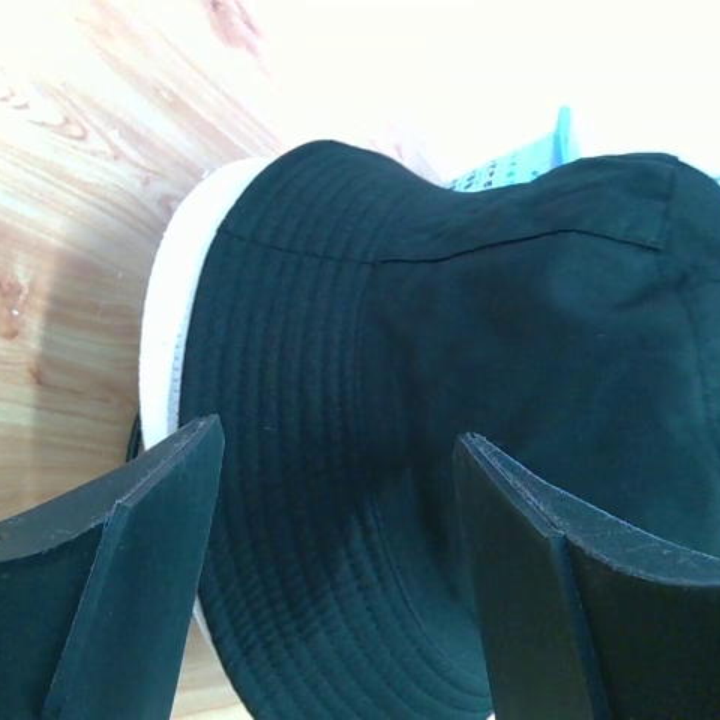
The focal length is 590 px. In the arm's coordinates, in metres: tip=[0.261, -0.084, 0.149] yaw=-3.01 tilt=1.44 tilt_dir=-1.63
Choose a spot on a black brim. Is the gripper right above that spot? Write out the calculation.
Black brim: pixel (318, 630)
Where the gripper would land: (22, 503)
Error right in the image ≈ 0.035 m
Error up in the image ≈ -0.043 m
Image right, in the arm's axes = (cos(yaw), sin(yaw)) = (cos(-3.01), sin(-3.01)) = (-0.991, -0.131)
Image up, in the arm's axes = (-sin(yaw), cos(yaw)) = (0.131, -0.991)
Move = error right × image right + error up × image up = 0.035 × (-0.991, -0.131) + (-0.043) × (0.131, -0.991) = (-0.040, 0.038) m
Target = tip + move = (0.261, -0.084) + (-0.040, 0.038) = (0.221, -0.046) m
Length of the move = √((-0.040)² + 0.038²) = 0.055 m
Lined up (within 0.02 m)? 0.055 ≥ 0.02, so no
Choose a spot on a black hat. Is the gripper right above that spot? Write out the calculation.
Black hat: pixel (581, 315)
Where the gripper would land: (22, 503)
Error right in the image ≈ 0.026 m
Error up in the image ≈ 0.031 m
Image right, in the arm's axes = (cos(yaw), sin(yaw)) = (cos(-3.01), sin(-3.01)) = (-0.991, -0.131)
Image up, in the arm's axes = (-sin(yaw), cos(yaw)) = (0.131, -0.991)
Move = error right × image right + error up × image up = 0.026 × (-0.991, -0.131) + 0.031 × (0.131, -0.991) = (-0.022, -0.034) m
Target = tip + move = (0.261, -0.084) + (-0.022, -0.034) = (0.239, -0.118) m
Length of the move = √((-0.022)² + (-0.034)²) = 0.040 m
Lined up (within 0.02 m)? 0.040 ≥ 0.02, so no
